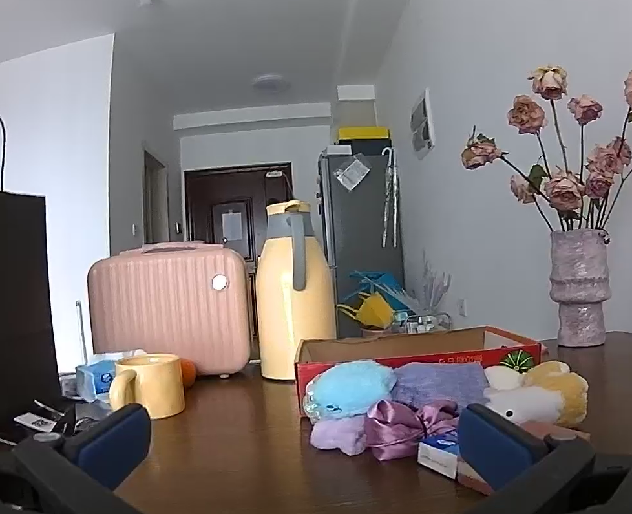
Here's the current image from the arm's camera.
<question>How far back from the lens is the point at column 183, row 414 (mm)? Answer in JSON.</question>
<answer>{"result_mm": 623}</answer>
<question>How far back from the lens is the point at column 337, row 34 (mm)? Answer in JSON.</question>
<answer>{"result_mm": 3380}</answer>
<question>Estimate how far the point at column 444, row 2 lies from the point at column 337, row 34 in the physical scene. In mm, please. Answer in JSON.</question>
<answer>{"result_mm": 1428}</answer>
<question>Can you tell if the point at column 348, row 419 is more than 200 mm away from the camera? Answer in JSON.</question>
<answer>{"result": true}</answer>
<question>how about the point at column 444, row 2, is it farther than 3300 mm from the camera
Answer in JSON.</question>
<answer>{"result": false}</answer>
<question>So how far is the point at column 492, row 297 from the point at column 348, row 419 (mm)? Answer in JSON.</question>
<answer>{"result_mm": 1625}</answer>
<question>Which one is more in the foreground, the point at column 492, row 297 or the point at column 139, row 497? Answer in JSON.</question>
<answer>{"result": "point at column 139, row 497"}</answer>
